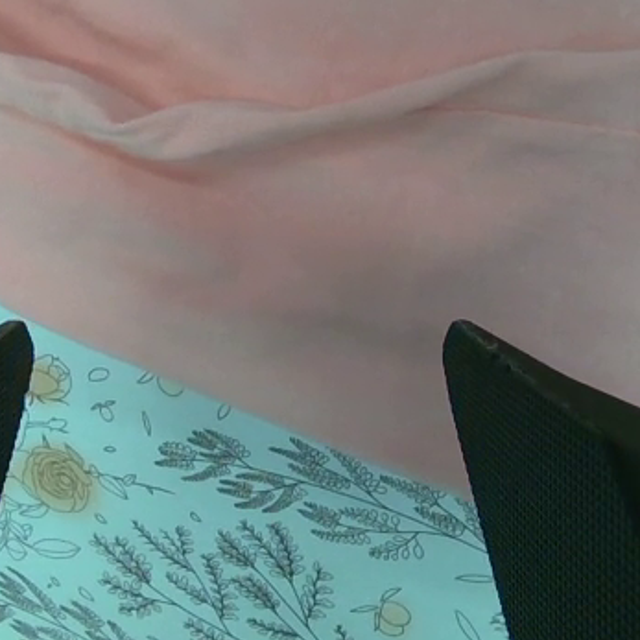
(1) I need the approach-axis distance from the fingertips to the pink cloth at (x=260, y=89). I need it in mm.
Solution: 71mm
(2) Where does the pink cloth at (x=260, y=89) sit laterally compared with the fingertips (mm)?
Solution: right 6mm
